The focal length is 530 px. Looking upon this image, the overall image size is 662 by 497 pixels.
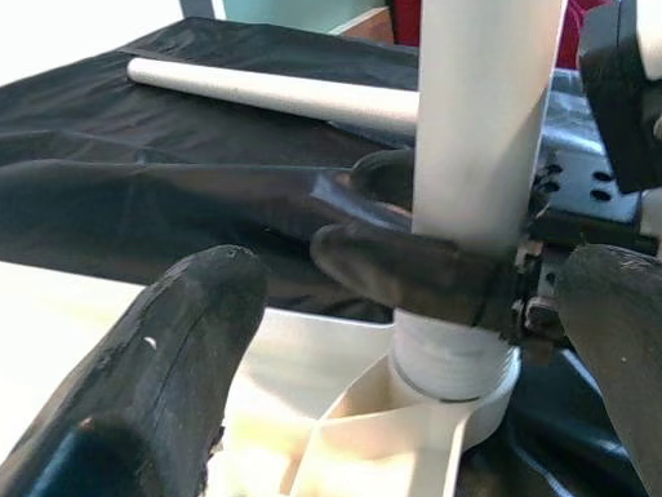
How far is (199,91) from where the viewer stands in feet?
1.673

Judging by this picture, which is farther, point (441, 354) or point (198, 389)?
point (441, 354)

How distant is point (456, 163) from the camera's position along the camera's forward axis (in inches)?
5.88

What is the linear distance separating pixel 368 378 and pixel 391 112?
25.4 cm

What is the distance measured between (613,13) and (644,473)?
0.112m

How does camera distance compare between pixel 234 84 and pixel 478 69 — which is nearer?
pixel 478 69

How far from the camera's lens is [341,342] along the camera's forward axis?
0.791ft

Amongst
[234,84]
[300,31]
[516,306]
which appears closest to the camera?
[516,306]

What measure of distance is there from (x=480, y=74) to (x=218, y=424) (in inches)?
4.10

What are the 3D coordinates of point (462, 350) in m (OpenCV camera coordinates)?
(0.050, 0.038, 0.197)

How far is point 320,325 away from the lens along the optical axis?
0.783 feet

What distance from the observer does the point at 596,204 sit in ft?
0.500

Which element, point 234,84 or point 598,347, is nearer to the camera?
point 598,347

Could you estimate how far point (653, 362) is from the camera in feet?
0.238

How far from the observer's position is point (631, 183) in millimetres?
135

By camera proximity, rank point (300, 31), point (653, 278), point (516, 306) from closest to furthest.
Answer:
point (653, 278), point (516, 306), point (300, 31)

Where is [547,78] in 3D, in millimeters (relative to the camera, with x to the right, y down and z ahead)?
(60, -47, 139)

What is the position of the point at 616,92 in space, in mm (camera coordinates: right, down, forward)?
(69, -38, 121)

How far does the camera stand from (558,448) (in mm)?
226

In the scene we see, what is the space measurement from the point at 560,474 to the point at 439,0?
19.5cm

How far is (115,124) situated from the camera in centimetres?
49.5

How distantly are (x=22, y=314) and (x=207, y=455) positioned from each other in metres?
0.240

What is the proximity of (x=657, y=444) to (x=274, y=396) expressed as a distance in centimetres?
18.7
